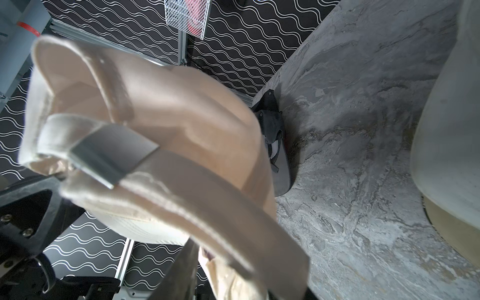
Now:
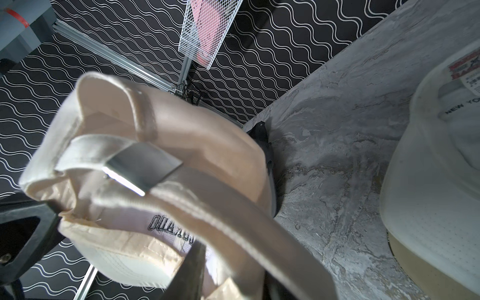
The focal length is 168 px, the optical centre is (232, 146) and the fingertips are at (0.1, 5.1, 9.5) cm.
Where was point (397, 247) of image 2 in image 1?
[435, 214]
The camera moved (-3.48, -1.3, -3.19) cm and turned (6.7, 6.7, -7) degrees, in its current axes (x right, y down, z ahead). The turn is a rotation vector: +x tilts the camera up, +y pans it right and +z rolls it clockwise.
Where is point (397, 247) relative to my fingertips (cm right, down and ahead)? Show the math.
Match in image 1: (435, 214)
Lens distortion: small
With the camera's turn undone = (435, 214) rotated by (-6.7, -6.7, 7) degrees = (393, 250)
Parallax in x = 393 - 397 = -4 px, too small to triangulate
Estimated depth ≈ 20.4 cm
Right of the camera ≈ 20.1 cm
Down from the camera ≈ 11.5 cm
From the fingertips = (right, down, depth) - fingertips = (20.1, 11.5, 20.4) - (0.1, 5.1, 9.5) = (20.0, 6.4, 10.9) cm
Between the fingers? no
